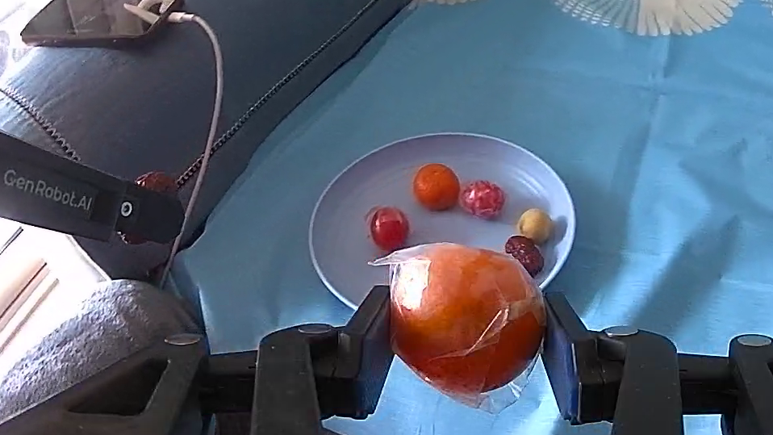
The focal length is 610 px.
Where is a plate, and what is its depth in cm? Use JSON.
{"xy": [378, 179], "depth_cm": 50.1}
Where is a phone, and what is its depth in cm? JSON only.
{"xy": [81, 19], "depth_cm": 45.2}
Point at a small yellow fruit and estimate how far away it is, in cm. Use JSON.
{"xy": [535, 223], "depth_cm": 44.1}
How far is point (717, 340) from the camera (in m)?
0.371
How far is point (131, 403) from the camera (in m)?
0.075
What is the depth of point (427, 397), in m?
0.366
